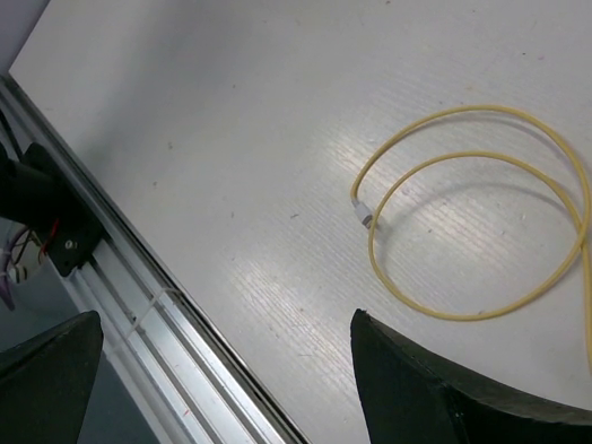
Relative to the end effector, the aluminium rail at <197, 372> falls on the left.
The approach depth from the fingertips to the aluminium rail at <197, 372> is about 8 centimetres.
